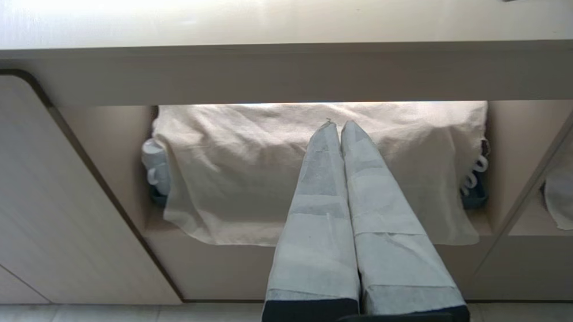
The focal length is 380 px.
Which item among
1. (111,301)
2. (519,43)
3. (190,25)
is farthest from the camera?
(111,301)

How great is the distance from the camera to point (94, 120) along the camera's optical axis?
2.256ft

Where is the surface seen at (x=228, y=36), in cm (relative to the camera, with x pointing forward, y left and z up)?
(49.8, 7.5, 16.5)

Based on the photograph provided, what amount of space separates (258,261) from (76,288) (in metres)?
0.543

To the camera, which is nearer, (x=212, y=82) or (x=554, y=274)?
(x=212, y=82)

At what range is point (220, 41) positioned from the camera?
0.490 meters

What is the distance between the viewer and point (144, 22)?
54.3 centimetres

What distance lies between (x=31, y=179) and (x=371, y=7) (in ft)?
2.190

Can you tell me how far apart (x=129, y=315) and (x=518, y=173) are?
1.123 metres

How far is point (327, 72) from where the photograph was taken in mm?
504

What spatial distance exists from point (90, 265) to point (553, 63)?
1.053 metres

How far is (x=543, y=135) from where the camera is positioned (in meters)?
0.619

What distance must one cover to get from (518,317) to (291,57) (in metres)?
1.062

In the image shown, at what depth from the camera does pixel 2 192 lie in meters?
0.748

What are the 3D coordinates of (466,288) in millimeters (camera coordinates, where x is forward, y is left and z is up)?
(1018, -503, -354)

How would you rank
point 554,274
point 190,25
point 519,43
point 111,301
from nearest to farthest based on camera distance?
point 519,43 → point 190,25 → point 554,274 → point 111,301

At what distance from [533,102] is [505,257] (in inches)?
16.74

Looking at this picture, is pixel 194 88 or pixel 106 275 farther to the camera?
pixel 106 275

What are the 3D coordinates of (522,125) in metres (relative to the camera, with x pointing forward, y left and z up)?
(0.687, -0.450, 0.068)

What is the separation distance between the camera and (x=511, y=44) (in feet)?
1.498

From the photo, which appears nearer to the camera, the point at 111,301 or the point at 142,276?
the point at 142,276

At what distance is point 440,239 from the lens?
0.819 metres

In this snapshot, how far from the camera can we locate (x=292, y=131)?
81.5 centimetres
